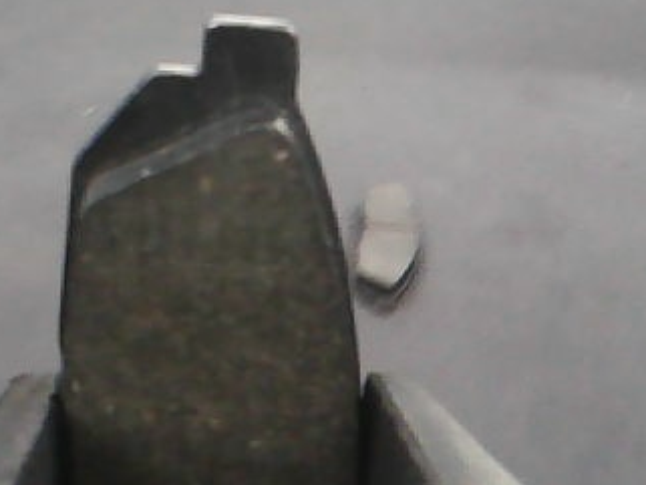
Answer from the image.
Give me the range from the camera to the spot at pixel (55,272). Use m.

approx. 0.560 m

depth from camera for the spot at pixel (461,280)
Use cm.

approx. 57.6 cm

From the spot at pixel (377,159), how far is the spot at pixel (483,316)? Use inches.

approx. 6.5 in

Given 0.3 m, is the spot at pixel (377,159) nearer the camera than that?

nope

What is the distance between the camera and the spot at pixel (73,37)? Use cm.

approx. 81.2 cm

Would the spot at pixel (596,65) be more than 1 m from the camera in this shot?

nope

